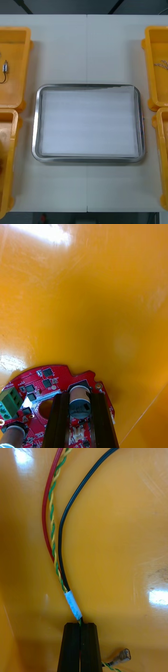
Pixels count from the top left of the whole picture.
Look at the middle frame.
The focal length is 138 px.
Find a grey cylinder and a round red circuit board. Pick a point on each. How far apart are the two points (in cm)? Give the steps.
Grey cylinder: pixel (78, 399), depth: about 9.0 cm
Round red circuit board: pixel (52, 381), depth: about 10.2 cm
Gap across the image: about 2.1 cm
Depth gap = 10.2 - 9.0 = 1.2 cm
Straight-line distance = sqrt(gap across the image^2 + depth gap^2) = sqrt(2.1^2 + 1.2^2) = 2.4 cm
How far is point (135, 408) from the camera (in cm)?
12.7
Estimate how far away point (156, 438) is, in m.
0.11
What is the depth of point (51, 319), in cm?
9.0
